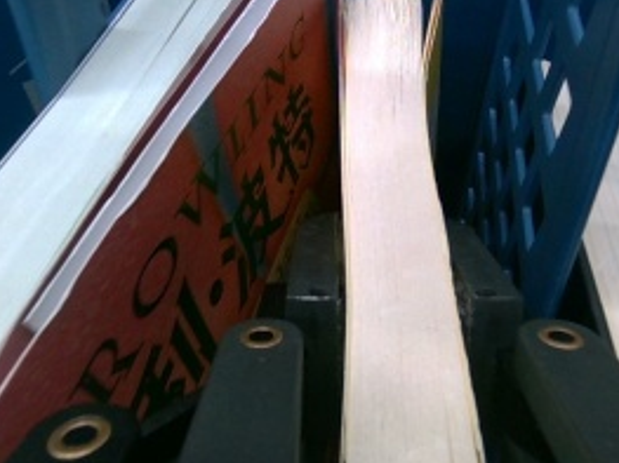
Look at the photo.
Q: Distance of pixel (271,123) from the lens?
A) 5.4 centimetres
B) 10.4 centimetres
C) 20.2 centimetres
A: B) 10.4 centimetres
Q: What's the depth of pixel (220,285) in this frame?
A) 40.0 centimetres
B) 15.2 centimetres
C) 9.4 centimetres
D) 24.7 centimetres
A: C) 9.4 centimetres
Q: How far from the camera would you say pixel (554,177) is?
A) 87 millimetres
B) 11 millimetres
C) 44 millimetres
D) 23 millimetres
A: A) 87 millimetres
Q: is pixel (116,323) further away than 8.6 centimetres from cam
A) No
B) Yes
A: A) No
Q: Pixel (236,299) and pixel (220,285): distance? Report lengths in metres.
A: 0.005 metres
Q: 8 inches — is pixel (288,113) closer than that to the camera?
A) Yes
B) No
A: A) Yes
